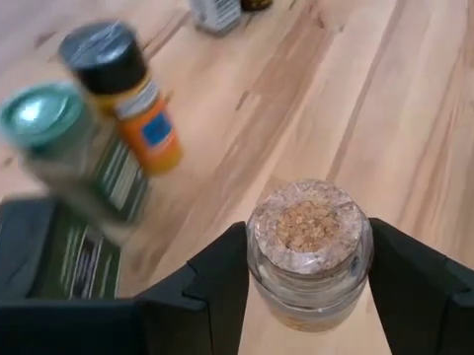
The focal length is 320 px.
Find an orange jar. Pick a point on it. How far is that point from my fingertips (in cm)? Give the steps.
Where the fingertips would meet: pixel (302, 236), depth ≈ 11.0 cm
Orange jar: pixel (100, 50), depth ≈ 18.0 cm
Forward = object depth − fingertip depth = 18.0 − 11.0 = 7.0 cm
Right of the fingertips ≈ -10.8 cm
Down from the fingertips ≈ -9.3 cm
Straight-line distance = √(forward² + right² + down²) = √(7.0² + (-10.8)² + (-9.3)²) = 15.9 cm
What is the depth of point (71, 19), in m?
0.38
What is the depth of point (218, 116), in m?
0.30
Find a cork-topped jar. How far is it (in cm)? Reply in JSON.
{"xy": [308, 230], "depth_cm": 9.0}
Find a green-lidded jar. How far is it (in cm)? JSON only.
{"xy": [78, 157], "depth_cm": 17.4}
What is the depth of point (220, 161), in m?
0.28
